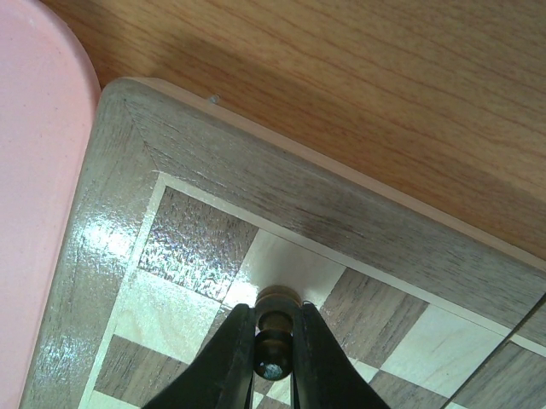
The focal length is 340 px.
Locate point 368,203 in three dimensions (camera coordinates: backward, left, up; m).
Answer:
(-0.095, -0.027, 0.000)

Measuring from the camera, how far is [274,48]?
0.106 meters

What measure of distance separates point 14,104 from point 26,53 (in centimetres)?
1.8

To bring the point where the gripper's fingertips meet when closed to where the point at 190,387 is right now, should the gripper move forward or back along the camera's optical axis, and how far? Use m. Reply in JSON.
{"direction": "back", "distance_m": 0.042}

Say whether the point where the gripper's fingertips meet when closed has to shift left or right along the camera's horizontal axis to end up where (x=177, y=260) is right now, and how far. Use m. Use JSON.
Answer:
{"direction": "left", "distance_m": 0.031}

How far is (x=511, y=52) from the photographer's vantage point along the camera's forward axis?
0.102 meters

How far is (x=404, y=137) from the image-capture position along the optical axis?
0.112 meters

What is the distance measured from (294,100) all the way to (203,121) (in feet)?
0.114

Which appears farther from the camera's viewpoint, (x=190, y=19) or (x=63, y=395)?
(x=63, y=395)

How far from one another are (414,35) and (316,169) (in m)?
0.053

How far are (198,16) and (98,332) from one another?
0.113 m

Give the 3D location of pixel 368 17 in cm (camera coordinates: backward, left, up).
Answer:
(-10.1, -2.9, 5.7)

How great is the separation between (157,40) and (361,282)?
101mm

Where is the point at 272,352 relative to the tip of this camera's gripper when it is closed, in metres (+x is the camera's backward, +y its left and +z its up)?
(0.011, 0.001, -0.004)

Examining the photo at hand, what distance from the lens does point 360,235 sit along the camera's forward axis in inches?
3.88

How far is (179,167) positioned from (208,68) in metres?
0.037

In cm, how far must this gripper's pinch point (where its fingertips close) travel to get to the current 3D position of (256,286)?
1.5

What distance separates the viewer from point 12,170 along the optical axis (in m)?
0.122

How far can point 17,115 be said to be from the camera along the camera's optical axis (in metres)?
0.115

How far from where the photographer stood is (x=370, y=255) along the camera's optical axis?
100mm

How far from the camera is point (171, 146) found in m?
0.093

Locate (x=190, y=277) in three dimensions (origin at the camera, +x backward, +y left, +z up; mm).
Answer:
(-108, 27, -24)

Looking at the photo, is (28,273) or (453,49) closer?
(453,49)

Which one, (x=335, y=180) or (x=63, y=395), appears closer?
(x=335, y=180)

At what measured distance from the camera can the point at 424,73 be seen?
10.5 centimetres
